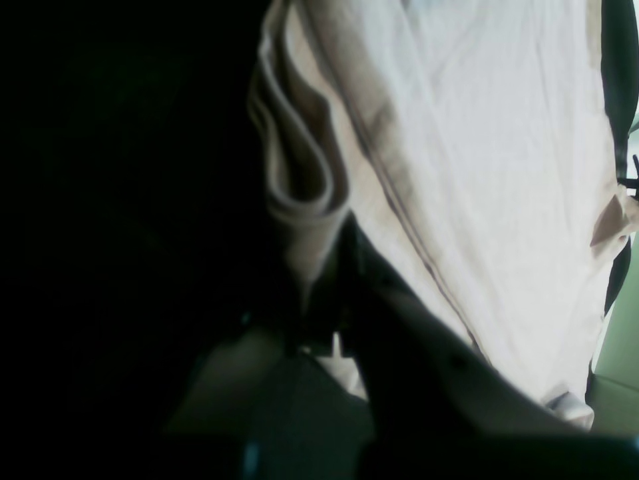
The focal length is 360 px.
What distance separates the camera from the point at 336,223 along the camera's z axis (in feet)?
0.327

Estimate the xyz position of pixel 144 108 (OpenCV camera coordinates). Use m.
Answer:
(-0.041, -0.031, 0.085)

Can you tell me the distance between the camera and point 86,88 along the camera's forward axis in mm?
76

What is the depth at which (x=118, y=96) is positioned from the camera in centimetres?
8.0

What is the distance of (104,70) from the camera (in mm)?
77

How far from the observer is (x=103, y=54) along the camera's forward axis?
7.7 centimetres

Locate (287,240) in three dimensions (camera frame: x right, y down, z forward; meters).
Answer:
(-0.009, 0.000, 0.096)

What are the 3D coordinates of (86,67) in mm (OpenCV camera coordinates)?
(-49, -36, 75)

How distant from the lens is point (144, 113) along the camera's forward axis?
0.278 ft

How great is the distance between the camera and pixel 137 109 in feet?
0.274

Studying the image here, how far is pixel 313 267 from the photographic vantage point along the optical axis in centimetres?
9.9

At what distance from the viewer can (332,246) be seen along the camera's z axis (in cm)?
10.0
